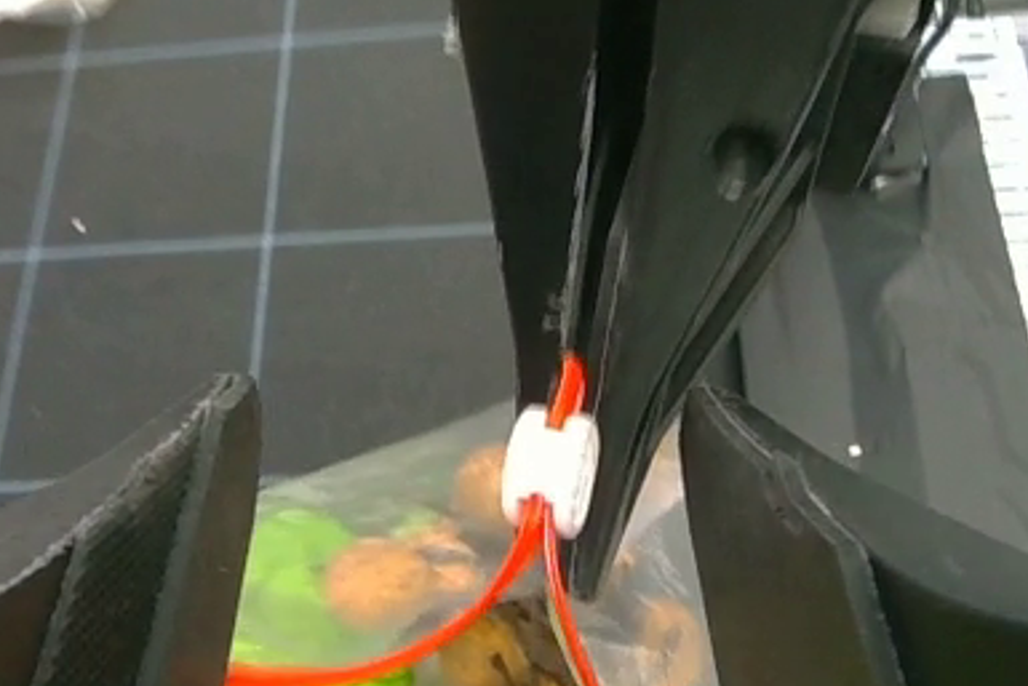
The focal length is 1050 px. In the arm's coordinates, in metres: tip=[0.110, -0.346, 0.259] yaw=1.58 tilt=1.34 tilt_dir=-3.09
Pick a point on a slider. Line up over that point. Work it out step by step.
Slider: pixel (554, 465)
Where the gripper would land: (596, 633)
Error right in the picture ≈ 0.012 m, after correcting for the viewing angle (in raw pixels, the point is left of the landing spot)
Error up in the picture ≈ -0.010 m, after correcting for the viewing angle (in raw pixels, the point is above the landing spot)
Picture right, in the arm's axes = (cos(yaw), sin(yaw)) = (cos(1.58), sin(1.58)) = (-0.009, 1.000)
Picture up, in the arm's axes = (-sin(yaw), cos(yaw)) = (-1.000, -0.009)
Move = error right · picture right + error up · picture up = 0.012 · (-0.009, 1.000) + (-0.010) · (-1.000, -0.009) = (0.010, 0.012) m
Goal = tip + move = (0.110, -0.346) + (0.010, 0.012) = (0.120, -0.334) m
Length of the move = √(0.010² + 0.012²) = 0.016 m
Lined up before moving (within 0.02 m)? 0.016 < 0.02, so yes
